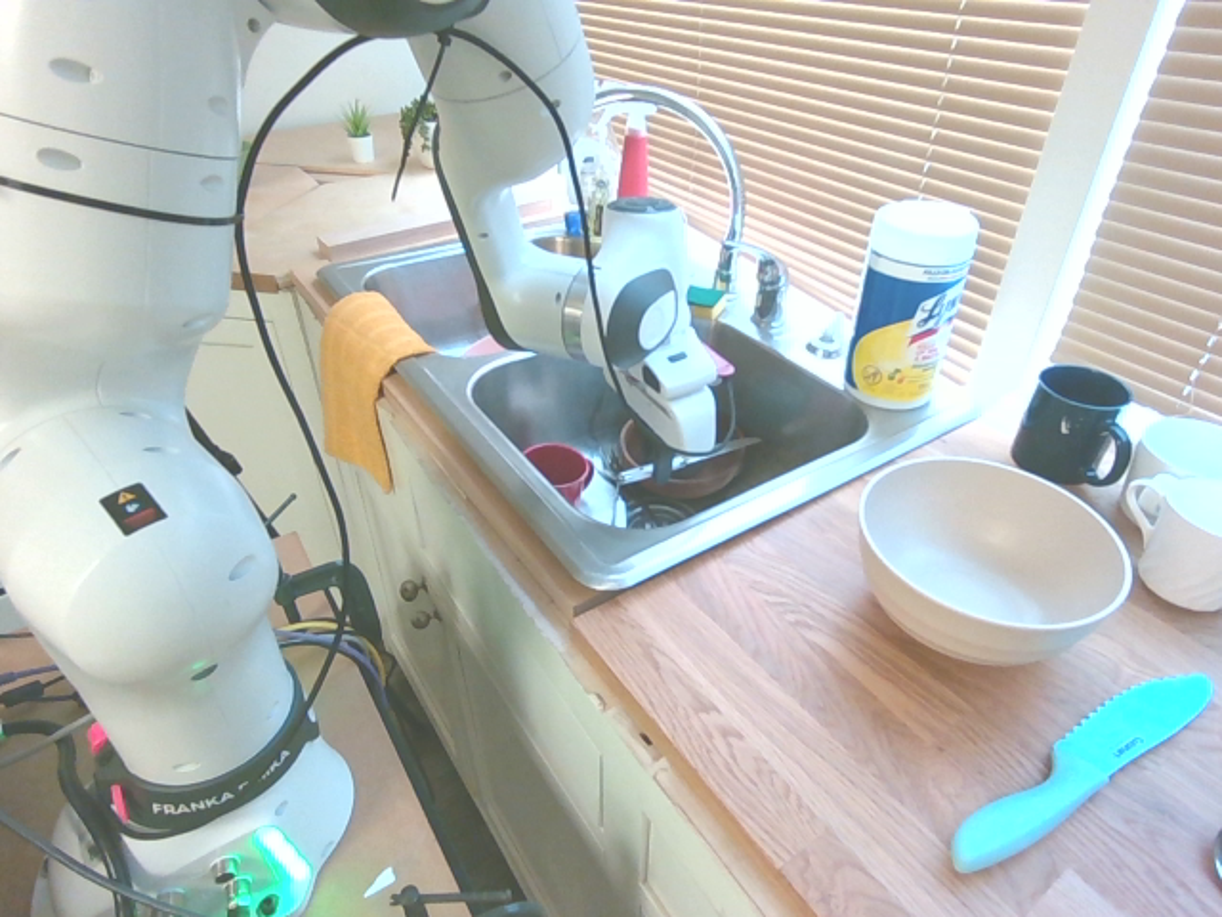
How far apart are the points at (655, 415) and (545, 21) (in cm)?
44.2
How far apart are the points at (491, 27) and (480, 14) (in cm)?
1.0
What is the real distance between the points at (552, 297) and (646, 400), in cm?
20.1
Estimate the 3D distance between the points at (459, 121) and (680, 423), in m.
0.368
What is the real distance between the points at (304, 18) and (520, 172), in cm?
17.6
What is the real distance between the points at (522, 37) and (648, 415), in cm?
45.8
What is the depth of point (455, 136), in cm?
51.1
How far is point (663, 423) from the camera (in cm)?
80.9
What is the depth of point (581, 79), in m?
0.486
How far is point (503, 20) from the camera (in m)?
0.430
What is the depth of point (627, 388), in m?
0.873
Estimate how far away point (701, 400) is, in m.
0.762
